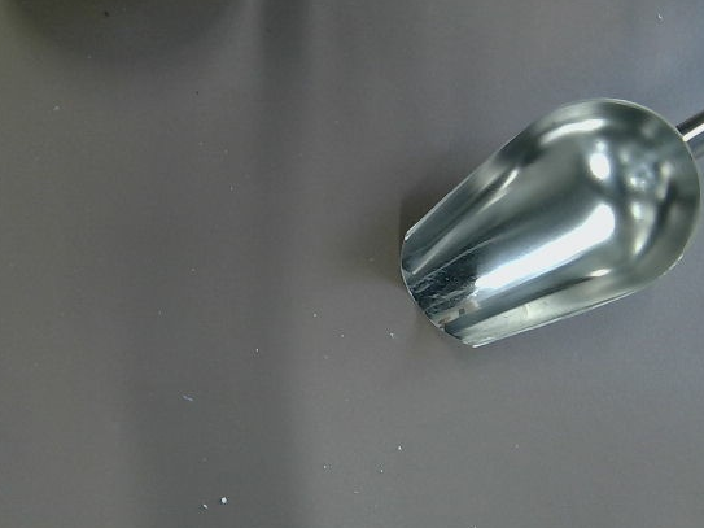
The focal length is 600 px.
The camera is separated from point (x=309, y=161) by 327 mm.
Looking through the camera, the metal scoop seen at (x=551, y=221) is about 304 mm away.
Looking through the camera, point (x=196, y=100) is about 326 mm away.
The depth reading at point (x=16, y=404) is 331 mm.
